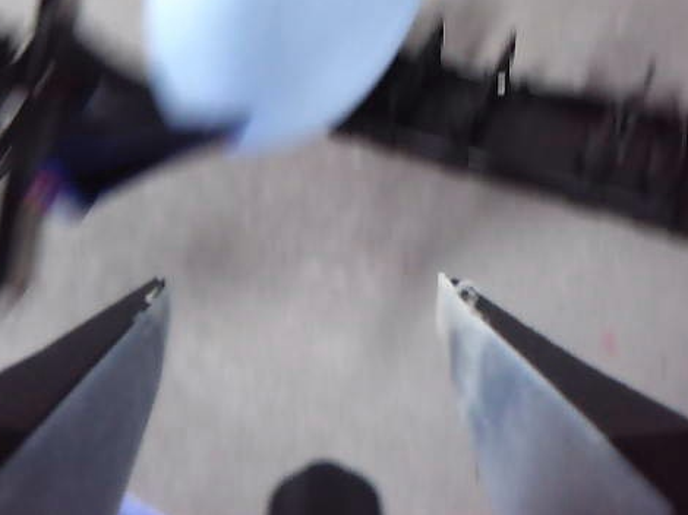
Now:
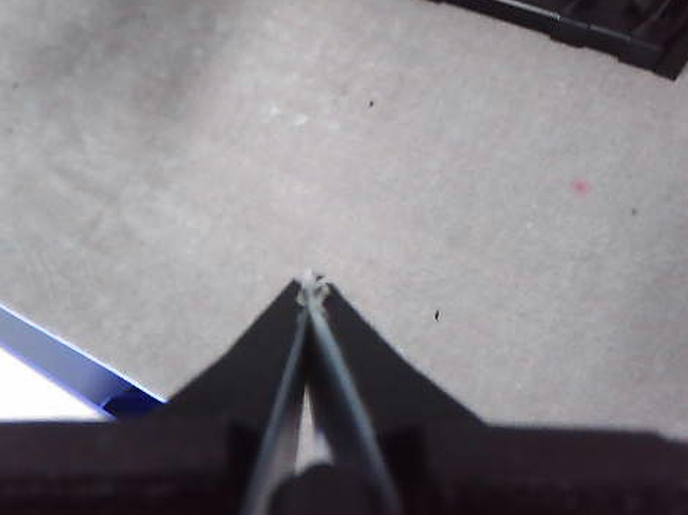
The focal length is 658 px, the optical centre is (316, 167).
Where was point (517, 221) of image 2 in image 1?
hidden
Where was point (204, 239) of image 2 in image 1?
[248, 391]
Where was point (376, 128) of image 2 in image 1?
[411, 283]
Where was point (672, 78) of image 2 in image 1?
[686, 237]
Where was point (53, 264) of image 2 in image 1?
hidden
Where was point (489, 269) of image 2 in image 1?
hidden
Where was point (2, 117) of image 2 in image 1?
[68, 275]
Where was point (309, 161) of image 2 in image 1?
[348, 315]
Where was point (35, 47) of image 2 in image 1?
[103, 213]
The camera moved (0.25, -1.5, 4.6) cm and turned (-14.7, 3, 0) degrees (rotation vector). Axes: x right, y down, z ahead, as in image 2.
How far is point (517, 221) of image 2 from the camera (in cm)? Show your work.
Match in image 1: hidden, so can't triangulate
Depth ≈ 45.2 cm
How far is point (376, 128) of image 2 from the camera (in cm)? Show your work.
Match in image 1: (411, 283)
Lens distortion: small
Corrected for the turn = (411, 283) rotated by (14.7, -3, 0) degrees = (375, 113)
Shift in y = 113 − 128 = -15 px
Pixels from centre = 113 − 167 = -54 px
Depth = (focal length × move down − pixels from centre × move ahead) / shift = (658 × (-1.5) − (-54) × 4.6) / (-15) = (-987 − (-248.4)) / (-15) = -738.6 / (-15) = 49.2 cm
